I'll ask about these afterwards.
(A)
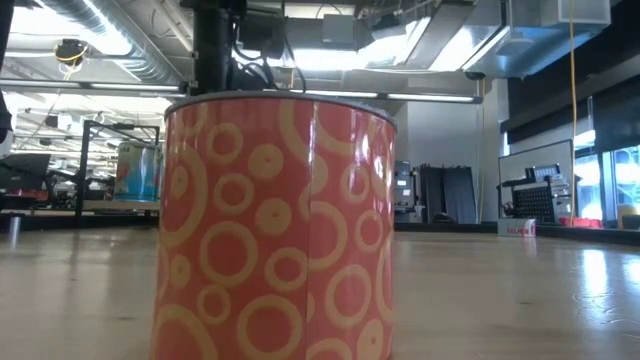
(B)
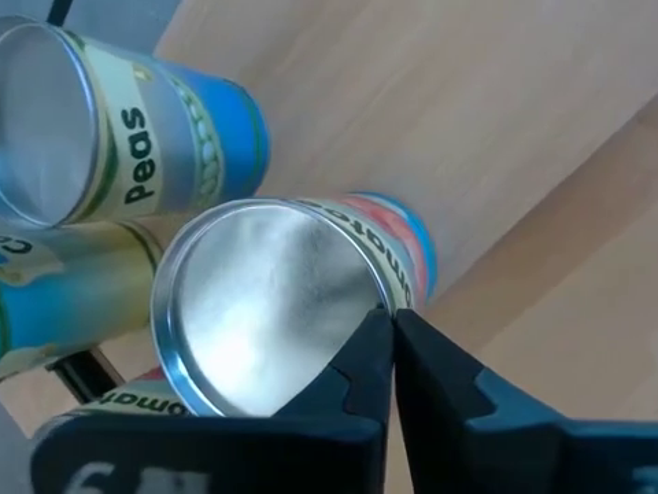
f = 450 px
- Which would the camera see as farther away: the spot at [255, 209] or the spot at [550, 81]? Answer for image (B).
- The spot at [550, 81] sits farther back.
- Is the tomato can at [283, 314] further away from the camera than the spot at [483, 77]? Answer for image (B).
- No.
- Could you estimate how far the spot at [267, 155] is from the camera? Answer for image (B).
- Close to 0.221 meters.
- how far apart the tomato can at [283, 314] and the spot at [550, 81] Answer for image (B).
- Best guess: 0.134 meters.
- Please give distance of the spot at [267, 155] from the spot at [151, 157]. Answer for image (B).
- About 0.074 meters.
